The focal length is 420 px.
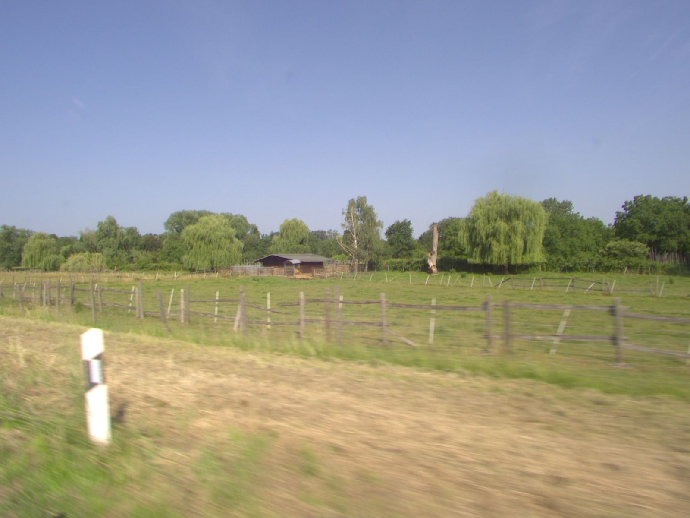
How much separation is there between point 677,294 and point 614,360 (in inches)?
1357

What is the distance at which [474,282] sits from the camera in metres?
54.6

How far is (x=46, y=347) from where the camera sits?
25.8 feet

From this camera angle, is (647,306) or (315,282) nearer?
(647,306)

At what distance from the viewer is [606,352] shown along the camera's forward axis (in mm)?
11436

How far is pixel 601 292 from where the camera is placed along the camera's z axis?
3963cm

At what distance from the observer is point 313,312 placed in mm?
23014

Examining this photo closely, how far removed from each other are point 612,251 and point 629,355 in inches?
2678

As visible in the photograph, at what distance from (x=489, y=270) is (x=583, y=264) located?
45.0ft

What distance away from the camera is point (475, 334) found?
1500cm

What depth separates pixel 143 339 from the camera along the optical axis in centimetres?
1013

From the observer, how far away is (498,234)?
63701 mm

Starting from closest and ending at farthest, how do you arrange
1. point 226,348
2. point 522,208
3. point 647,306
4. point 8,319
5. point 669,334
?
point 226,348 < point 8,319 < point 669,334 < point 647,306 < point 522,208

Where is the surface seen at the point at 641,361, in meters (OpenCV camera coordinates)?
(6.56, 2.19, 9.61)

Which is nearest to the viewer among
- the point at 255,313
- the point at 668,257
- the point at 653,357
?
the point at 653,357

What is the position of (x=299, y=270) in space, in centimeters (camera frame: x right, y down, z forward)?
(-838, 205, 7799)

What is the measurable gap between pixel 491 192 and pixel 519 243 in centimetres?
1149

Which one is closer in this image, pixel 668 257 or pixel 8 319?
pixel 8 319

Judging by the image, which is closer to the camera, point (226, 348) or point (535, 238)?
point (226, 348)

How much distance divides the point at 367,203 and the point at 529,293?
44.7 m

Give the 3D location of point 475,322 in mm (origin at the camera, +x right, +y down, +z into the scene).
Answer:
(5707, 2675, 18760)

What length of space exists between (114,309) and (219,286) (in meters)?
31.8

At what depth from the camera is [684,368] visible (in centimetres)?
915
